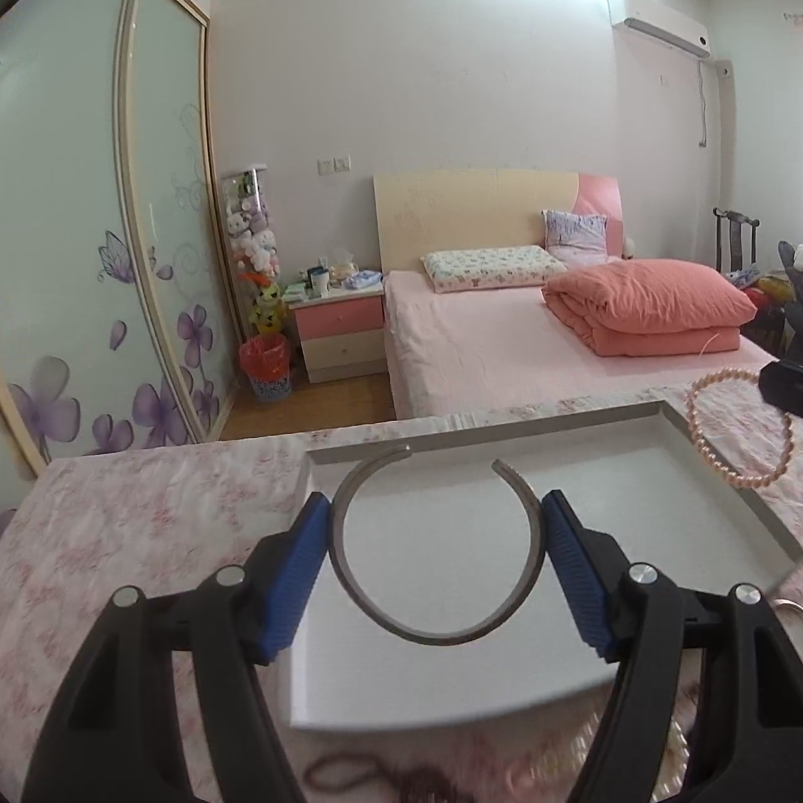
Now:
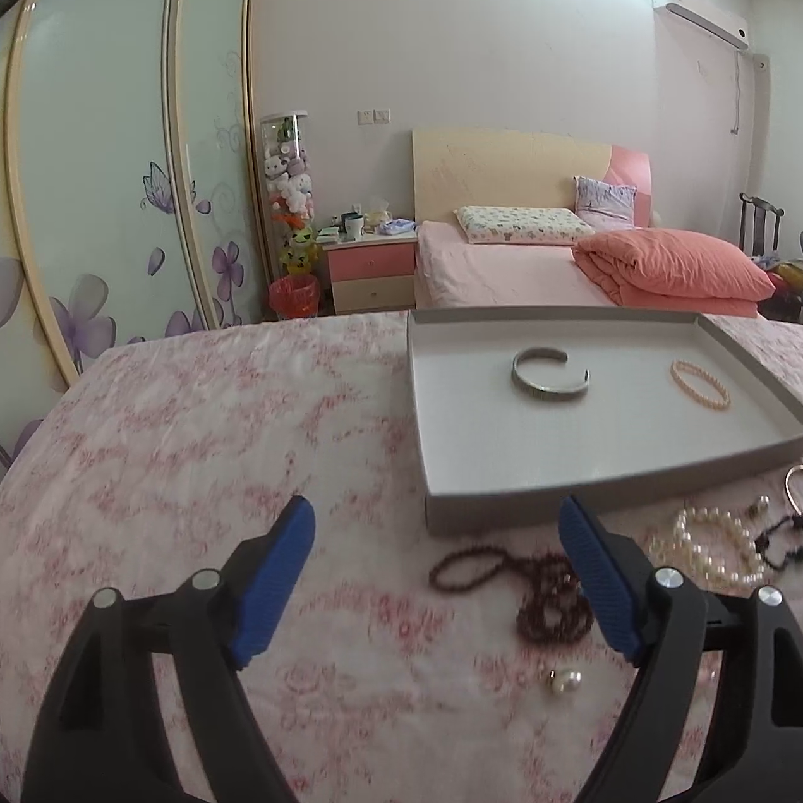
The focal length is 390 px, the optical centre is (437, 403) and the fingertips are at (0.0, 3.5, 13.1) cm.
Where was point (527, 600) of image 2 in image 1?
out of view
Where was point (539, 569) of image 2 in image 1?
[409, 781]
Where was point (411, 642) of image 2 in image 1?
out of view
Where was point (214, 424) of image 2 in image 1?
[129, 578]
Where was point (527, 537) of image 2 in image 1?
[405, 743]
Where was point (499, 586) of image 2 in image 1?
[369, 791]
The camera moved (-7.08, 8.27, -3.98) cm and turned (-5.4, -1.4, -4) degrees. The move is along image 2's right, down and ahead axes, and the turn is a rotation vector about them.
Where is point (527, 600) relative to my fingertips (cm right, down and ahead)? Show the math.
In image 1: out of view, so can't triangulate
Depth by eye ≈ 16.0 cm
Right of the camera ≈ 4.2 cm
Down from the camera ≈ 9.1 cm
From the fingertips = (right, down, depth) - fingertips = (4.2, 9.1, 16.0) - (0.0, 3.5, 13.1) = (4.2, 5.6, 2.9) cm
If I closed now, would that point be between the fingertips? no
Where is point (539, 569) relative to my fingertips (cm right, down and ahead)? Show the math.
In image 1: (409, 781)
Lens distortion: too large to triangulate
Depth by eye ≈ 17.3 cm
Right of the camera ≈ 5.0 cm
Down from the camera ≈ 8.1 cm
From the fingertips = (right, down, depth) - fingertips = (5.0, 8.1, 17.3) - (0.0, 3.5, 13.1) = (5.0, 4.6, 4.2) cm
If I closed now, would that point be between the fingertips? no
